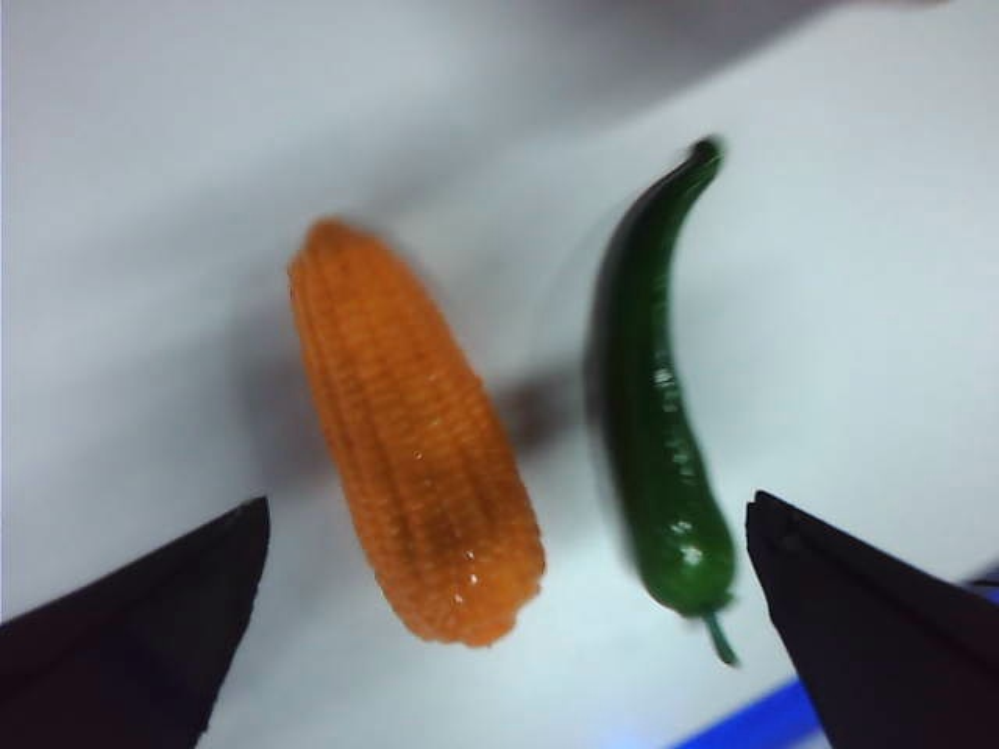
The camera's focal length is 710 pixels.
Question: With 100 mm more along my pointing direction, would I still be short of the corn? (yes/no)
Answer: no

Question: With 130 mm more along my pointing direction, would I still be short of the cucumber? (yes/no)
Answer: no

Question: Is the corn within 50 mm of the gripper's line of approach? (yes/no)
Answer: yes

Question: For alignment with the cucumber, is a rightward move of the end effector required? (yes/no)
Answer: yes

